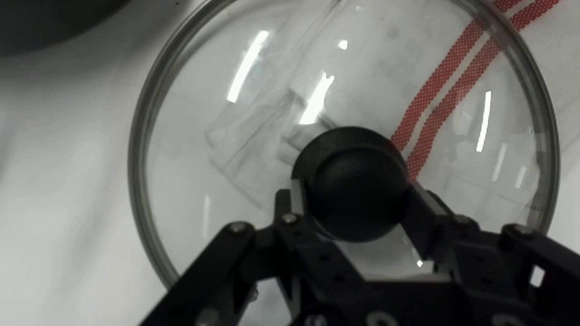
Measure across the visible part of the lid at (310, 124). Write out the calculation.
True size: about 24.0 cm
Opposite edges: (129, 151), (546, 91)
Size in pixels = sqrt((546 - 129)^2 + (151 - 91)^2) = 421 px
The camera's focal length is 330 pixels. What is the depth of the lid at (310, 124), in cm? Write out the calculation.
Distance = focal length * true size / size in pixels = 330 * 24.0 / 421 = 18.8 cm
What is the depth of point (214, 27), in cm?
19.9
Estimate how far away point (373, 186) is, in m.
0.15
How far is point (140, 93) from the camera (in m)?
0.20
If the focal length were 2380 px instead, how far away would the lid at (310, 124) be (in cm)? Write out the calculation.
Distance = focal length * true size / size in pixels = 2380 * 24.0 / 421 = 135.7 cm
